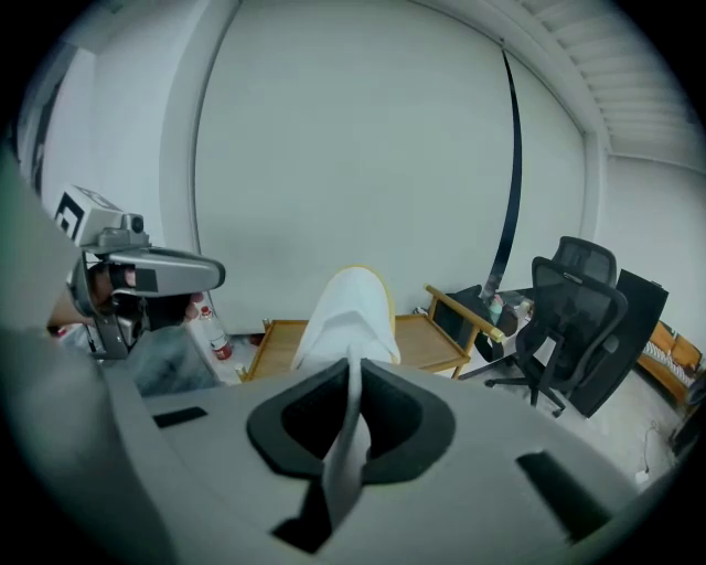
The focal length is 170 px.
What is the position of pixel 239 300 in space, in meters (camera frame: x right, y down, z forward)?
(-0.551, 0.115, 0.697)

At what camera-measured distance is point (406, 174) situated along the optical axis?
672 millimetres

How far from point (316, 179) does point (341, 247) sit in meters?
0.308

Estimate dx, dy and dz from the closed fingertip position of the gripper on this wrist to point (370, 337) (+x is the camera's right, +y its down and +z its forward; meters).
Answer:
(0.019, -0.003, 0.027)

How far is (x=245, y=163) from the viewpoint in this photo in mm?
520

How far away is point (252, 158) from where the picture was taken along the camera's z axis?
0.519 meters

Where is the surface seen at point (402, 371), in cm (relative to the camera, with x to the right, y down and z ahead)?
(2.7, 5.5, 8.8)

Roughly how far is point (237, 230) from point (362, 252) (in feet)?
1.821

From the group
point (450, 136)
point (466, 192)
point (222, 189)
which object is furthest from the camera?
point (466, 192)

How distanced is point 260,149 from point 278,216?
289mm

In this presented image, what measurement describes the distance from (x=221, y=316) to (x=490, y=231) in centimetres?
161.3

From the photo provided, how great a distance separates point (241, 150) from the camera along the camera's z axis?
19.52 inches

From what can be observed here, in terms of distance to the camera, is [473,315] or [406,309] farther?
[406,309]

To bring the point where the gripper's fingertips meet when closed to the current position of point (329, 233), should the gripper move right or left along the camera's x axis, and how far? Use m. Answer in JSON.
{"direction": "left", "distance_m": 0.108}

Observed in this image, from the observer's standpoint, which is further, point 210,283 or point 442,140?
point 442,140

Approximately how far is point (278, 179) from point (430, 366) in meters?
0.851

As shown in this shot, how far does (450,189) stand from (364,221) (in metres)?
0.487

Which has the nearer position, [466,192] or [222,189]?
[222,189]

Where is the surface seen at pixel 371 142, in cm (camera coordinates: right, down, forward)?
(6.3, -56.3, 59.5)

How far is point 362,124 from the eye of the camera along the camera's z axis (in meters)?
0.557

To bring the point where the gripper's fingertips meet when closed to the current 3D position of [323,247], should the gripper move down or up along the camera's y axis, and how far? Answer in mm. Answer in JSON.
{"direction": "up", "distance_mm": 178}

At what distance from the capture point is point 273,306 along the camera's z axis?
74.7 centimetres

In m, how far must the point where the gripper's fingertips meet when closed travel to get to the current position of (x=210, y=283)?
0.138

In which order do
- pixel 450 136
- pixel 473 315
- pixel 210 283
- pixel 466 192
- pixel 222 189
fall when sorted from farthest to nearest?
1. pixel 466 192
2. pixel 450 136
3. pixel 222 189
4. pixel 473 315
5. pixel 210 283

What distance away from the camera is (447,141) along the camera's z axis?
0.630m

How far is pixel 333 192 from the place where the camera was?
64.8 centimetres

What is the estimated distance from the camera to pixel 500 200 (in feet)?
2.639
